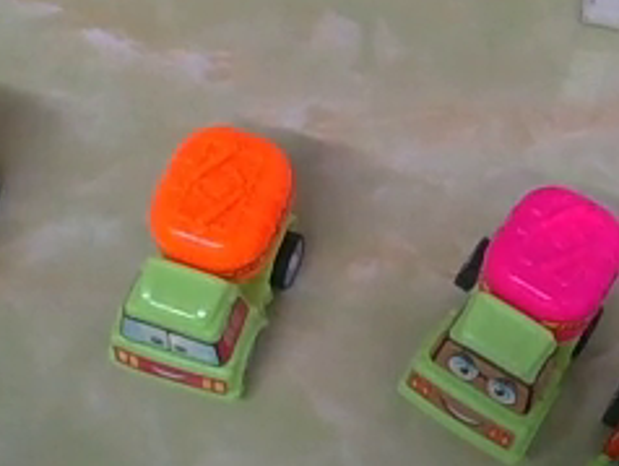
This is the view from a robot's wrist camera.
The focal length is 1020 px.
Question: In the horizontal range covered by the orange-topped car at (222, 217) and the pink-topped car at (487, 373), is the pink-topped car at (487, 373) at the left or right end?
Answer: right

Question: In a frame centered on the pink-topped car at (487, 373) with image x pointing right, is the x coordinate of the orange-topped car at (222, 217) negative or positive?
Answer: negative

